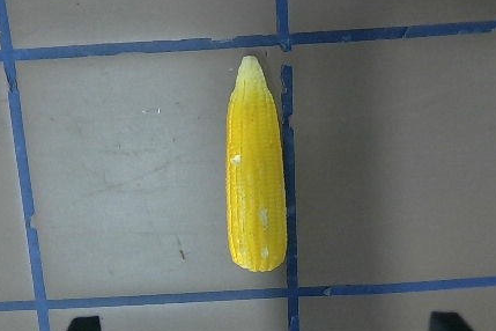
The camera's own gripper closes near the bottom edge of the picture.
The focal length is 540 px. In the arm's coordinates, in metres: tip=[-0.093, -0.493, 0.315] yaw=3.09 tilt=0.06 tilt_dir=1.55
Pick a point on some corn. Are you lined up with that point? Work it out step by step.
Corn: pixel (257, 169)
Spot straight below the gripper: (236, 148)
Gap right in the picture: about 0.017 m
Gap up in the picture: about -0.017 m
Picture right, in the arm's axes = (cos(yaw), sin(yaw)) = (cos(3.09), sin(3.09)) = (-0.999, 0.052)
Picture up, in the arm's axes = (-sin(yaw), cos(yaw)) = (-0.052, -0.999)
Move = gap right * picture right + gap up * picture up = 0.017 * (-0.999, 0.052) + (-0.017) * (-0.052, -0.999) = (-0.016, 0.018) m
Target = tip + move = (-0.093, -0.493) + (-0.016, 0.018) = (-0.109, -0.475) m
Length of the move = sqrt((-0.016)^2 + 0.018^2) = 0.024 m
Lined up (within 0.02 m)? 0.024 >= 0.02, so no
